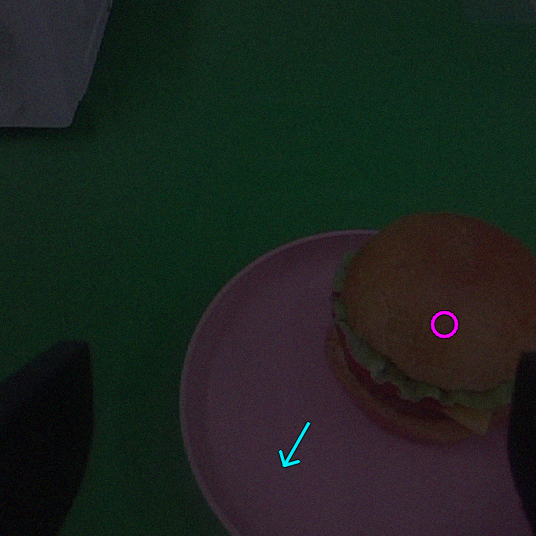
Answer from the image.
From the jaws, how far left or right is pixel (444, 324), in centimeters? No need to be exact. right by 6 cm
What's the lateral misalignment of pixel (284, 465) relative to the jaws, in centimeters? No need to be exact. left by 1 cm
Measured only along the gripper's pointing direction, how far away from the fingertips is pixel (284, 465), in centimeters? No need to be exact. 19 cm
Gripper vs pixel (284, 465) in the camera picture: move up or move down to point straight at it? down
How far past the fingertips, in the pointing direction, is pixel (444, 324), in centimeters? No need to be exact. 18 cm
